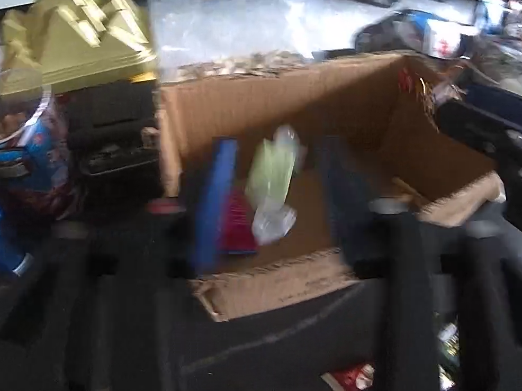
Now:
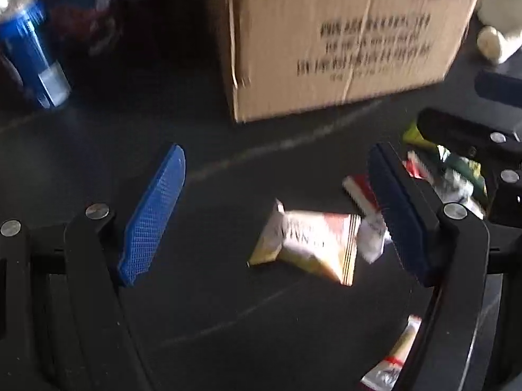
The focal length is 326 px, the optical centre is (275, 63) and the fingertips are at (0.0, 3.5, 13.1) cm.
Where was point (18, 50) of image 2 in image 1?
out of view
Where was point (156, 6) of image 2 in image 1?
[119, 176]
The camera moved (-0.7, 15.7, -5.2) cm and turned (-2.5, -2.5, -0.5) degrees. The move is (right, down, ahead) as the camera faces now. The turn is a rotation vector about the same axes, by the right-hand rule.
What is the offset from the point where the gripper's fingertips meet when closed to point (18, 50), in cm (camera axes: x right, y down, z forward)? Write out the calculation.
In image 1: out of view, so can't triangulate
Depth by eye: about 21.3 cm
Right of the camera: about -21.8 cm
Down from the camera: about -1.1 cm
Offset = (right, down, depth) - fingertips = (-21.8, -1.1, 21.3) - (0.0, 3.5, 13.1) = (-21.8, -4.6, 8.2) cm
If I closed now, would that point be between the fingertips? no
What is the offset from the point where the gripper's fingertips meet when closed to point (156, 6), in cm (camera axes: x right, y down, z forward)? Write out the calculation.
In image 1: (119, 176)
Lens distortion: too large to triangulate
Depth by eye: about 33.6 cm
Right of the camera: about -13.0 cm
Down from the camera: about -6.3 cm
Offset = (right, down, depth) - fingertips = (-13.0, -6.3, 33.6) - (0.0, 3.5, 13.1) = (-13.0, -9.8, 20.5) cm
If I closed now, would that point be between the fingertips? no
